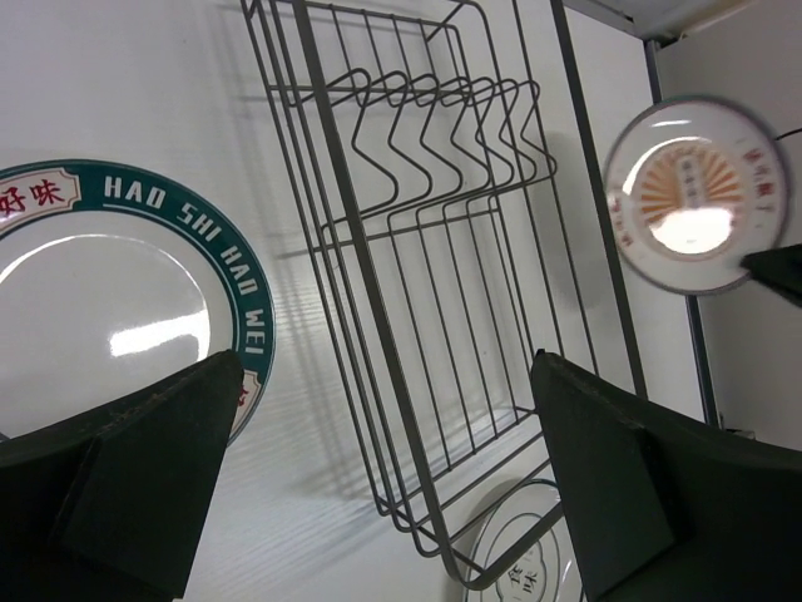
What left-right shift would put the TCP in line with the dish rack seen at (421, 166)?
2.3 cm right
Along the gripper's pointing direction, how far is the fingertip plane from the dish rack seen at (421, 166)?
28.1 cm
